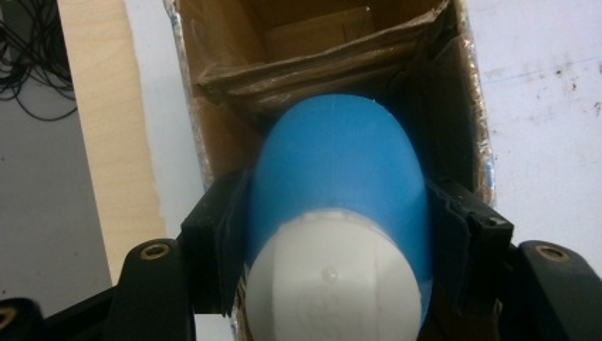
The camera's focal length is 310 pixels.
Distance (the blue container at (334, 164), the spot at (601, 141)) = 293 mm
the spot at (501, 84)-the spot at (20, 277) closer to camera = The spot at (501, 84)
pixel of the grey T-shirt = Not found
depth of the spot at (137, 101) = 316 mm
